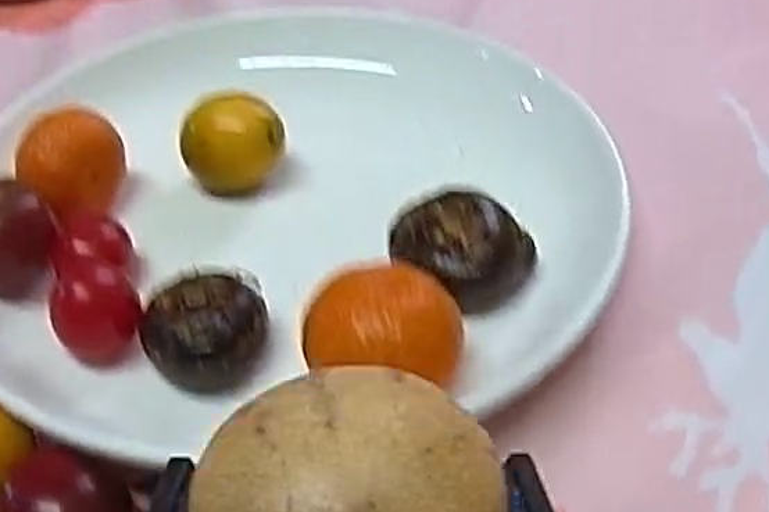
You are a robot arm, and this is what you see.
Q: Asked which side of the red tomato located at x=92, y=301 the yellow-green fruit located at x=231, y=138 is on, which answer would be the truth, left or right?
A: right
Q: A helper must lay a rope straight from the camera to one object. Which requires the shortest rope, the tan round fruit located at x=347, y=501 or the red tomato located at x=92, y=301?
A: the tan round fruit
Q: Of the red tomato located at x=92, y=301 and the tan round fruit located at x=347, y=501, is the red tomato located at x=92, y=301 the one that isn't nearer the camera?
A: yes
Q: If the image is read out row by row starting from the top, is the tan round fruit located at x=347, y=501 reached after the yellow-green fruit located at x=231, y=138?
A: yes
Q: Should the camera swing left or right to bring the yellow-green fruit located at x=231, y=138 toward the centre of the view?
A: left
Q: Want the red tomato located at x=92, y=301 closer to the image centre? Push it from which side, left or right?
A: left
